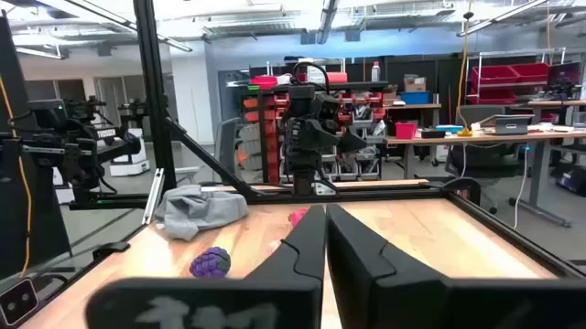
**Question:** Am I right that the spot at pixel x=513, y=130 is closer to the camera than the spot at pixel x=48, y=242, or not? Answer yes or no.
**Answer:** No

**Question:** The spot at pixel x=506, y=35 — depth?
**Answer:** About 4.31 m

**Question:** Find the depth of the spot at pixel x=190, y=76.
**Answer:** About 5.22 m

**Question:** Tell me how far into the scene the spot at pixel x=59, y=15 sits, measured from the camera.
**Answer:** About 4.45 m

